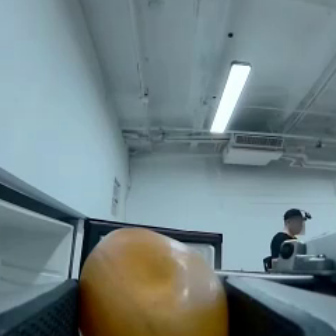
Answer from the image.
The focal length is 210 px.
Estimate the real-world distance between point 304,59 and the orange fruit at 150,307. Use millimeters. Straight line: 3312 mm.
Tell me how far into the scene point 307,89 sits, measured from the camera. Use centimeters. Approximately 282.0 cm.
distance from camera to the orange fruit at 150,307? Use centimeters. Close to 6.3 cm.
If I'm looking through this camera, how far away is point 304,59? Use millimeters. It's about 2401 mm away.
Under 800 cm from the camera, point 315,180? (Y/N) Y
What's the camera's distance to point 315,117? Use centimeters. Looks like 322.3 cm.
